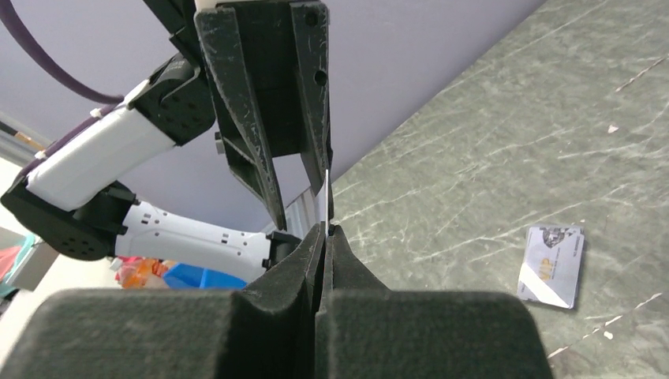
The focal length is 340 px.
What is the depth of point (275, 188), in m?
0.191
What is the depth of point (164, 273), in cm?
80.9
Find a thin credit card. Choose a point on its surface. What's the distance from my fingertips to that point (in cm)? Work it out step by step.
Where the fingertips would meet: at (327, 231), depth ≈ 14.9 cm
Thin credit card: at (554, 250), depth ≈ 39.0 cm
Ahead = object depth - fingertip depth = 39.0 - 14.9 = 24.1 cm
Right of the fingertips ≈ 25.1 cm
Down from the fingertips ≈ 5.3 cm
Straight-line distance = sqrt(ahead^2 + right^2 + down^2) = sqrt(24.1^2 + 25.1^2 + 5.3^2) = 35.2 cm
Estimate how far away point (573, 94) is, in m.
0.501
